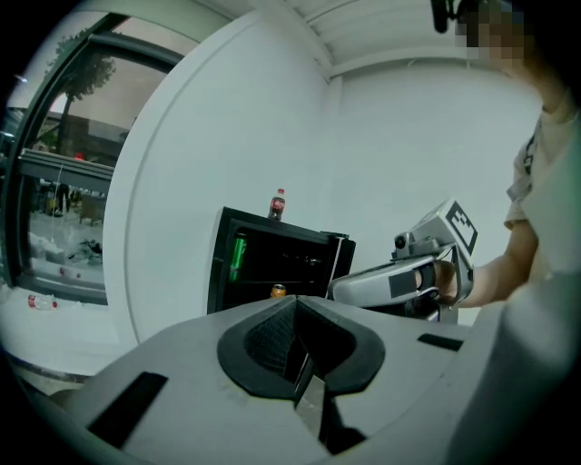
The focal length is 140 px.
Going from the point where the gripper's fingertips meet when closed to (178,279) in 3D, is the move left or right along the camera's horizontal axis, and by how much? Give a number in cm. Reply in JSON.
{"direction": "left", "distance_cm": 47.3}

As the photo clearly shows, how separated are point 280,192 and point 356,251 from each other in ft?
1.733

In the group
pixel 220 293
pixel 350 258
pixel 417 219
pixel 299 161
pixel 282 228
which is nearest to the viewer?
pixel 220 293

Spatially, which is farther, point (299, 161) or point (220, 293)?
point (299, 161)

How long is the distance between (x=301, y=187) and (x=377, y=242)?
22.69 inches

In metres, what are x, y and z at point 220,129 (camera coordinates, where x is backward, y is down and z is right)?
(-0.493, -0.461, -0.331)

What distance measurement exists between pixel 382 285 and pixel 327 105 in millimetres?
1461

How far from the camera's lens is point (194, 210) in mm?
492

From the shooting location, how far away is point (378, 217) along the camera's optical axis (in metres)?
0.698

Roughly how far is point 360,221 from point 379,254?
0.215 metres

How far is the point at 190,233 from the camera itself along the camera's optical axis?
481mm

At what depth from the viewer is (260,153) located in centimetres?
65.8

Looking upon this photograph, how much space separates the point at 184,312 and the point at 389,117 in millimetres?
1640

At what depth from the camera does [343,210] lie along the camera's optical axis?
0.822m

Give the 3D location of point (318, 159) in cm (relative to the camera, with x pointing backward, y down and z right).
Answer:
(-96.0, -54.5, 18.5)

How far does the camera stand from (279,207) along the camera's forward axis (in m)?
0.576

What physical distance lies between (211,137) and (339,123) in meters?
0.955

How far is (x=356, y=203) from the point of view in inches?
30.64

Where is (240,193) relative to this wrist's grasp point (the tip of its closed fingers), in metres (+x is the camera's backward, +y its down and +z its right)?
(-0.508, -0.233, -0.262)

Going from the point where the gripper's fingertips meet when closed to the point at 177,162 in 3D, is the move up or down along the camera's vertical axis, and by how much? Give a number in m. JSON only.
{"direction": "up", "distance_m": 0.325}

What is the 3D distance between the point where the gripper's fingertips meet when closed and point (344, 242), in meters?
0.361

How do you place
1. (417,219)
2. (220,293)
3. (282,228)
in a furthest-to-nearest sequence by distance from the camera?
(417,219), (282,228), (220,293)

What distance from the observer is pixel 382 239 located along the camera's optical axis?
67.1cm

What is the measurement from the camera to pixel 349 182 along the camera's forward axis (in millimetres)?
818

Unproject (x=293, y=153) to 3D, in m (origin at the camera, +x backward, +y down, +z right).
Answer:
(-0.814, -0.498, 0.001)

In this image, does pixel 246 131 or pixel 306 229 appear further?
pixel 246 131

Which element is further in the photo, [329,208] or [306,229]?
[329,208]
